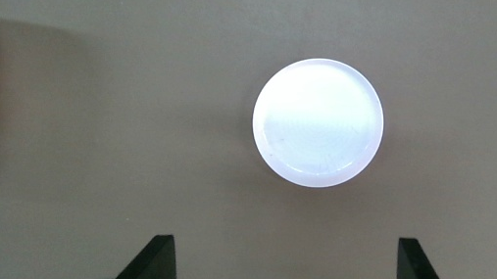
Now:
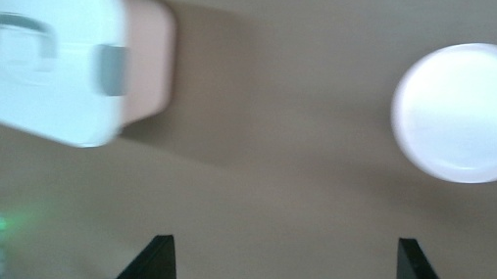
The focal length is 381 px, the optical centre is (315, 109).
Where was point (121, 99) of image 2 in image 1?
out of view
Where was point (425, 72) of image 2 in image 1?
[278, 86]
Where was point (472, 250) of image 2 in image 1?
[334, 248]
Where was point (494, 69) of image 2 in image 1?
[338, 80]
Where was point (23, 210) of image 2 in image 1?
out of view
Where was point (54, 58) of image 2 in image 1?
out of view
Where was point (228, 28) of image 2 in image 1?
[63, 47]
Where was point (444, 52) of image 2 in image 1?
[294, 66]
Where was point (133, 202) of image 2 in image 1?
out of view
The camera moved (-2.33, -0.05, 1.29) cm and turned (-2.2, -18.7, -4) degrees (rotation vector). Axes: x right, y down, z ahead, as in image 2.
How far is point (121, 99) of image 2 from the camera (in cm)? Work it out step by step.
In image 1: out of view, so can't triangulate
Estimated depth ≈ 51.3 cm
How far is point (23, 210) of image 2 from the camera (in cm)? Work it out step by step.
In image 1: out of view, so can't triangulate
Estimated depth ≈ 82.2 cm
